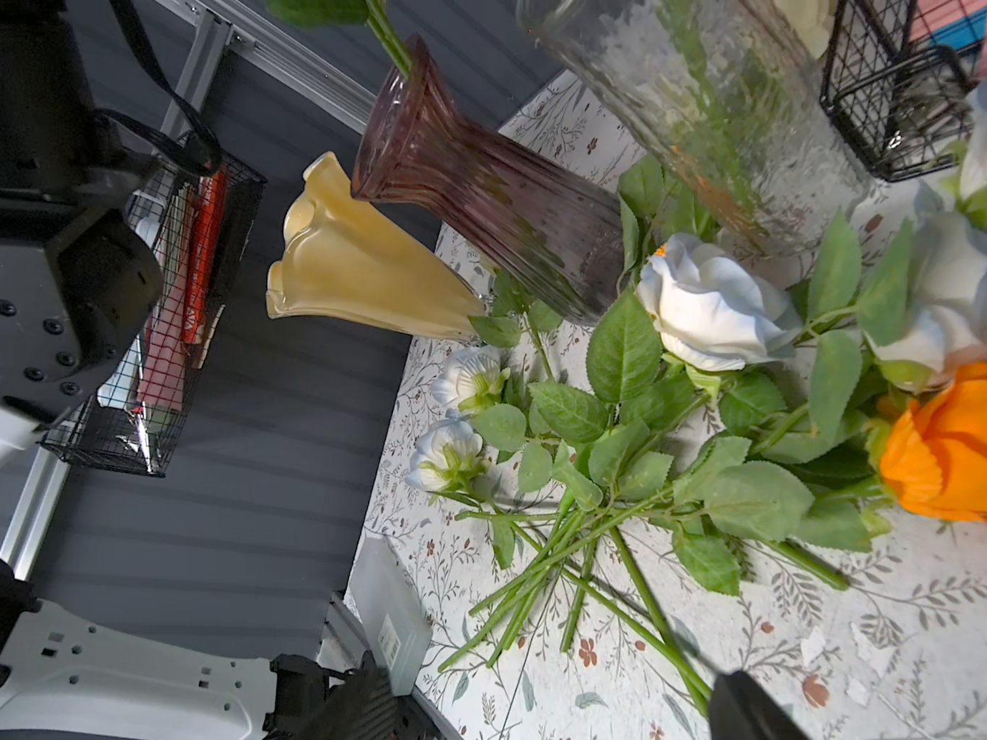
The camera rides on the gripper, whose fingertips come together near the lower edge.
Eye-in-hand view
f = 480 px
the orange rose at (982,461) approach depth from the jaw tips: 8 centimetres.
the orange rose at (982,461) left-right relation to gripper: Right.
